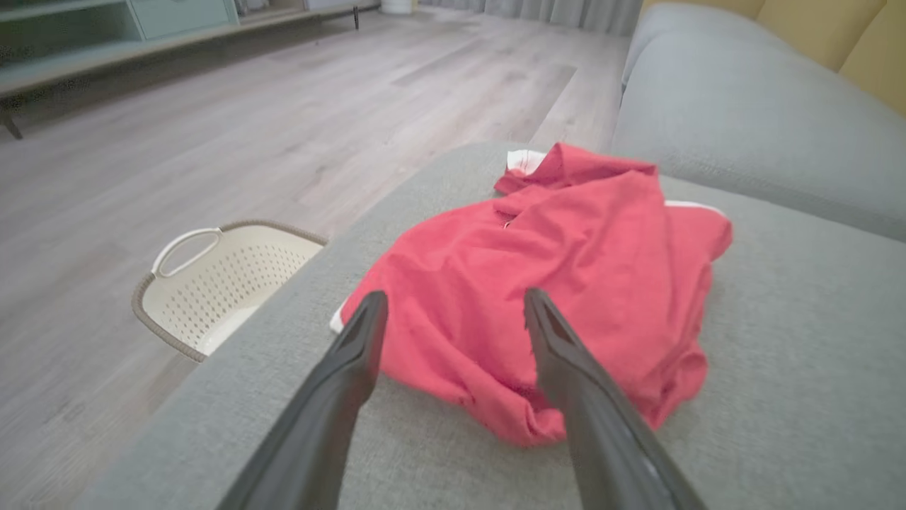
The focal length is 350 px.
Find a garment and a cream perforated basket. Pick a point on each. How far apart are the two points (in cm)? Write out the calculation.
Garment: pixel (567, 283), depth: about 16.7 cm
Cream perforated basket: pixel (226, 283), depth: about 60.4 cm
Offset in the image plane: about 45.8 cm
Depth offset = 60.4 - 16.7 = 43.7 cm
Total distance = sqrt(offset in the image plane^2 + depth offset^2) = sqrt(45.8^2 + 43.7^2) = 63.3 cm
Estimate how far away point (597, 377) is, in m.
0.07
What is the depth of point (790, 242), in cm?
25.7
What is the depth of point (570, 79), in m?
1.83
